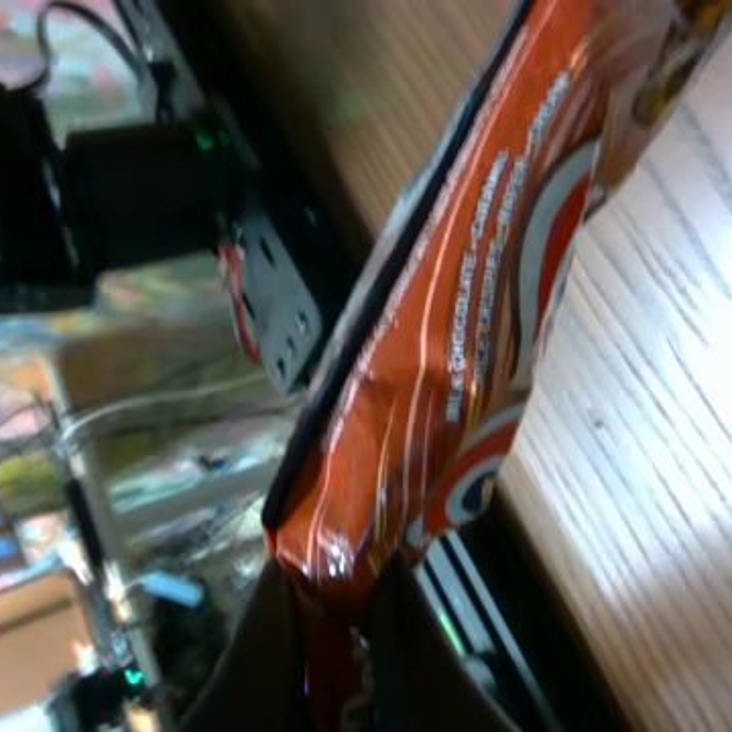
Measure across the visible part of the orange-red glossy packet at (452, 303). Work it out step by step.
Real span ≈ 2.4 cm
Opposite edges: (371, 262), (539, 348)
Apparent span = sqrt((539 - 371)^2 + (348 - 262)^2) = 189 px
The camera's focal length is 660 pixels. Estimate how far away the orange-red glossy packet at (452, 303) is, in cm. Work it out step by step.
Depth = focal length * real span / apparent span = 660 * 2.4 / 189 = 8.4 cm
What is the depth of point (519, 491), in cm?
21.0
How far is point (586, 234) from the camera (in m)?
0.16
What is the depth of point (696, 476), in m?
0.15
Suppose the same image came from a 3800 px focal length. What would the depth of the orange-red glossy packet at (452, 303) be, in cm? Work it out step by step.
Depth = focal length * real span / apparent span = 3800 * 2.4 / 189 = 48.3 cm
